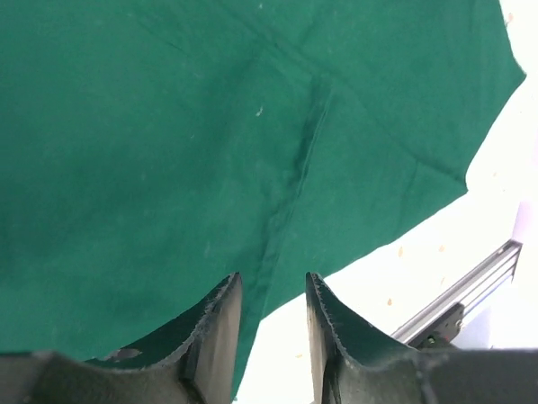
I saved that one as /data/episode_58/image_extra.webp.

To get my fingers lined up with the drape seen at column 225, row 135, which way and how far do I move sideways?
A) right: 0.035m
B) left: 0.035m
B)
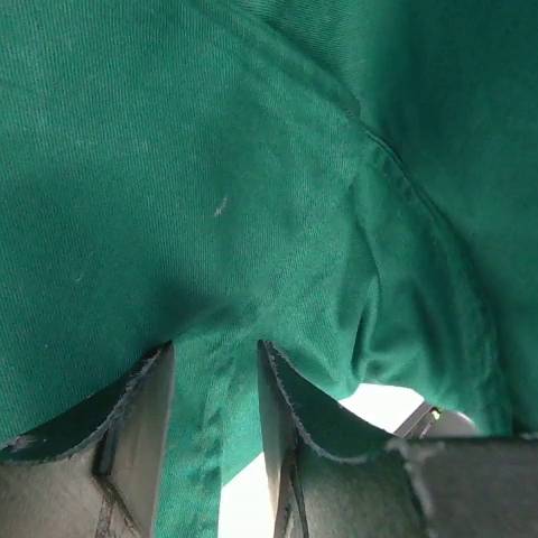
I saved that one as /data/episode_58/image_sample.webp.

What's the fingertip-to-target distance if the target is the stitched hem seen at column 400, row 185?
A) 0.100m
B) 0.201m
A)
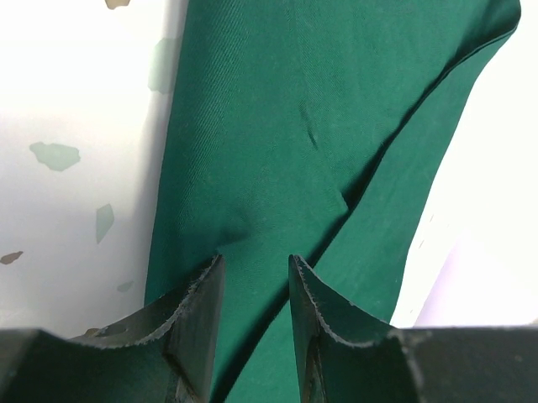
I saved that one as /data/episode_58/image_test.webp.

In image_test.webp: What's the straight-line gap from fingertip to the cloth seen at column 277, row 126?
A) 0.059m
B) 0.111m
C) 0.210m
A)
